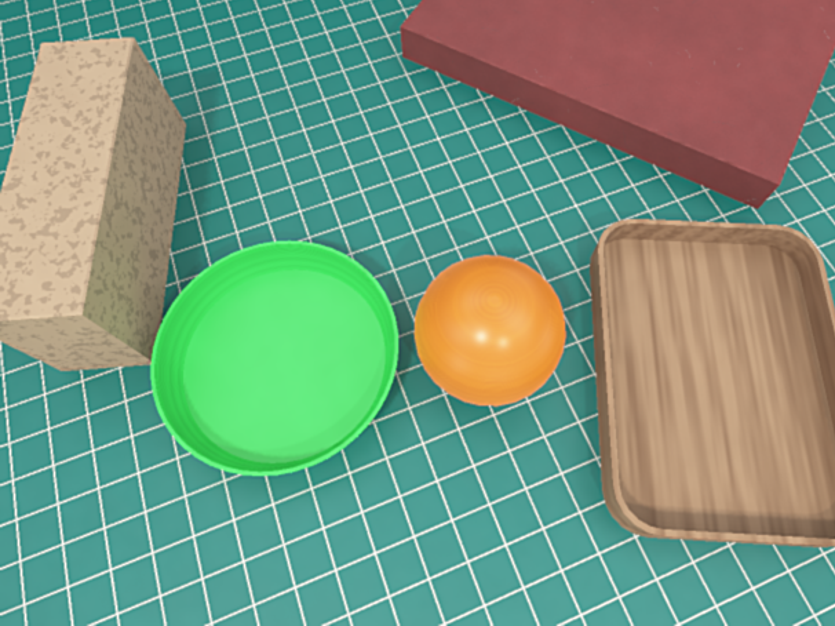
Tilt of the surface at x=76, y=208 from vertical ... 90 degrees
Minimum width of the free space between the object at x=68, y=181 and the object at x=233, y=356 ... 7 mm
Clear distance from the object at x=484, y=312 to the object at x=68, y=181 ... 126 mm
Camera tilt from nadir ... 23 degrees
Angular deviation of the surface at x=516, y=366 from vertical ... 40 degrees
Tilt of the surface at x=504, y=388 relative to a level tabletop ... 68 degrees
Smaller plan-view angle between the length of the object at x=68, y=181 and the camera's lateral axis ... 86 degrees
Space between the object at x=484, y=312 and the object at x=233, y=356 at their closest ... 10 mm
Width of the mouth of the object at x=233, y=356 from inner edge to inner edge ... 108 mm
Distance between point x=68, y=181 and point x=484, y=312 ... 185 mm
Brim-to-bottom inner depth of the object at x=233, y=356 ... 17 mm
